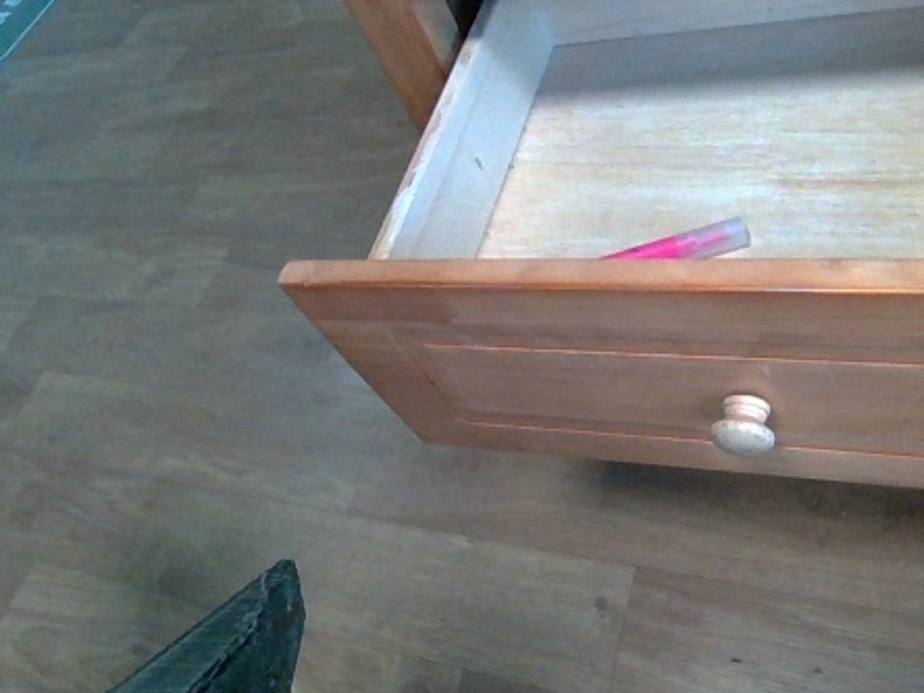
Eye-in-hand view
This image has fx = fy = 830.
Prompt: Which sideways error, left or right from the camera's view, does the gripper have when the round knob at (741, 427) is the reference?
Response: left

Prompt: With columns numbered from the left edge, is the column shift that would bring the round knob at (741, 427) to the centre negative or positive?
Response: negative

